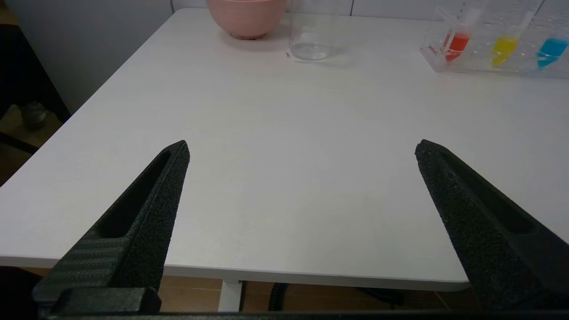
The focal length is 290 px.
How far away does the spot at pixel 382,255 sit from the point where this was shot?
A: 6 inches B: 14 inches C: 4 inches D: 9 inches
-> D
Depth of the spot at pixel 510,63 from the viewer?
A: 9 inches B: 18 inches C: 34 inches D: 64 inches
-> B
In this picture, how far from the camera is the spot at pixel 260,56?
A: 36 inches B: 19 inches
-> B
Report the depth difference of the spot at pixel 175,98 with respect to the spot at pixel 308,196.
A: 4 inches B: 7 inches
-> A
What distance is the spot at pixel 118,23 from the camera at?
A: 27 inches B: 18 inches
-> A
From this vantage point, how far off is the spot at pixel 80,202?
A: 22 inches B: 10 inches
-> B
